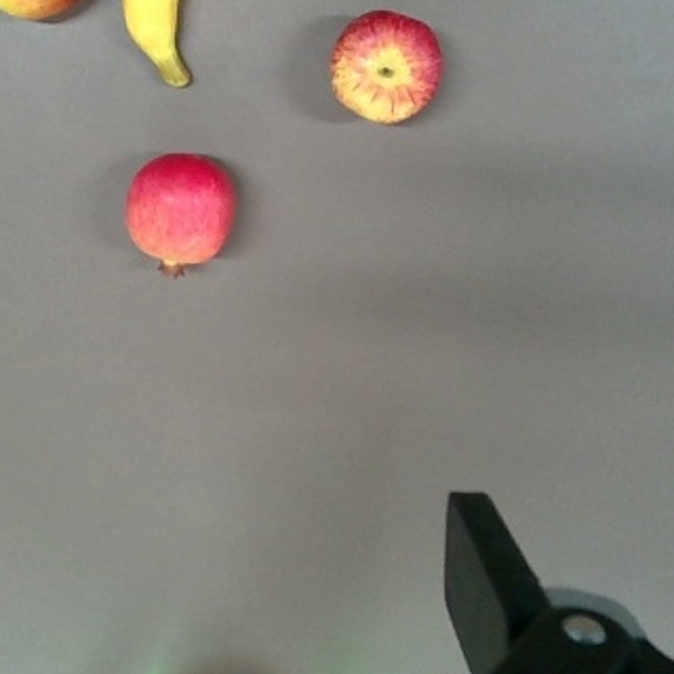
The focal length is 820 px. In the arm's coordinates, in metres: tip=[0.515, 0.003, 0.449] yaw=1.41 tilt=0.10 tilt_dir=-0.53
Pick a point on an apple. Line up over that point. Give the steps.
Apple: at (388, 53)
Spot straight below the gripper: (265, 199)
Offset right in the picture ≈ 0.084 m
Offset up in the picture ≈ 0.103 m
Picture right, in the arm's axes = (cos(yaw), sin(yaw)) = (cos(1.41), sin(1.41)) = (0.160, 0.987)
Picture up, in the arm's axes = (-sin(yaw), cos(yaw)) = (-0.987, 0.160)
Move = offset right × picture right + offset up × picture up = 0.084 × (0.160, 0.987) + 0.103 × (-0.987, 0.160) = (-0.088, 0.099) m
Goal = tip + move = (0.515, 0.003) + (-0.088, 0.099) = (0.427, 0.102) m
Length of the move = √((-0.088)² + 0.099²) = 0.132 m
Lined up already (within 0.02 m)? 0.132 ≥ 0.02, so no
